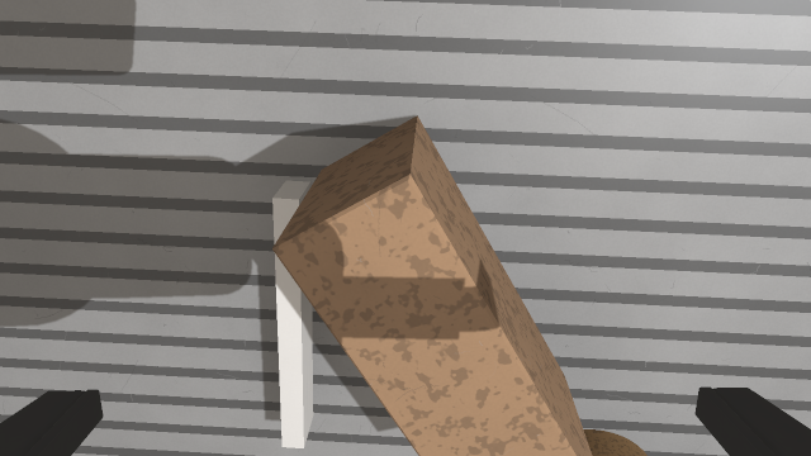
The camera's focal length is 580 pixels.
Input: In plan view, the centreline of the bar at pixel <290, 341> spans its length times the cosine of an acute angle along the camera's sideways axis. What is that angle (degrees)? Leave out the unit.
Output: 87
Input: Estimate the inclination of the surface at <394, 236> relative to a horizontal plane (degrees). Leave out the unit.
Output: 0
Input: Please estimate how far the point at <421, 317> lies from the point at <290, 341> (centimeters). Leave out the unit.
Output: 8
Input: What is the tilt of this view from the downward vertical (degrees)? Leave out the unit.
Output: 22
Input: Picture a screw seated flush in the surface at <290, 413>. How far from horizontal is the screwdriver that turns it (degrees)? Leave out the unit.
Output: 90
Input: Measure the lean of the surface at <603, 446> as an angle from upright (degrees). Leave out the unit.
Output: 7
